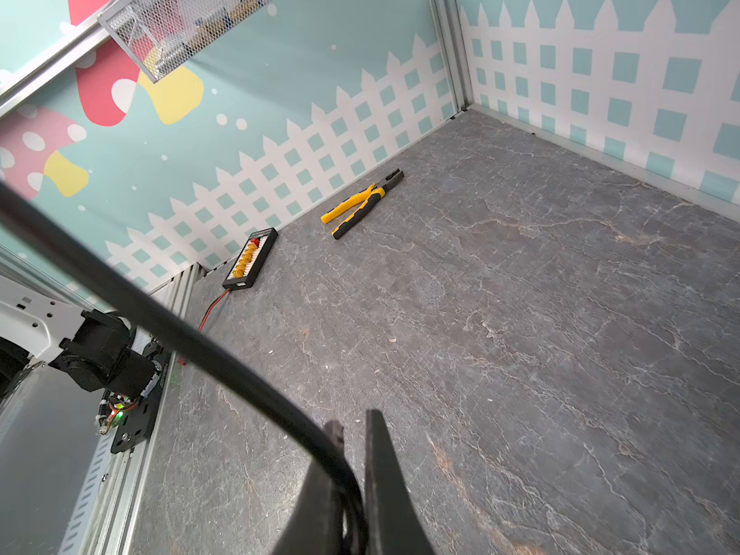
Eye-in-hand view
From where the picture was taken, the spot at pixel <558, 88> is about 18.6 inches away.
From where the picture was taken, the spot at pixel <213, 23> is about 15.7 inches away.
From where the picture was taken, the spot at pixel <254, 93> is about 22.9 inches away.
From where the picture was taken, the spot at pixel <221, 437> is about 15.4 inches away.
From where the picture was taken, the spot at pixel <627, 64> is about 14.5 inches away.
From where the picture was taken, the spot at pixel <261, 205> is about 27.9 inches away.
